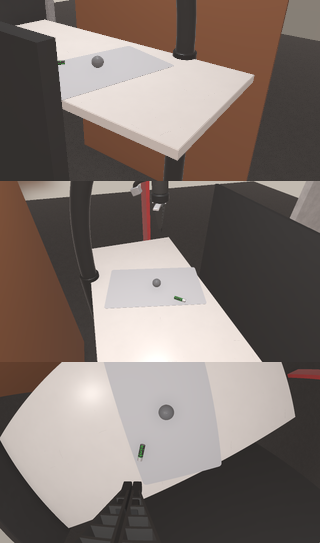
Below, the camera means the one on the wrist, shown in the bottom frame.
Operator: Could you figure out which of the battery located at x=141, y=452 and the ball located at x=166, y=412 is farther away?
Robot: The battery
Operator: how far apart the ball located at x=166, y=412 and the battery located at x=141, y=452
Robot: 13.5 centimetres
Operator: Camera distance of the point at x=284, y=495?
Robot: 50.1 centimetres
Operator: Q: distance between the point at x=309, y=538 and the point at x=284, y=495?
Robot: 23.1 centimetres
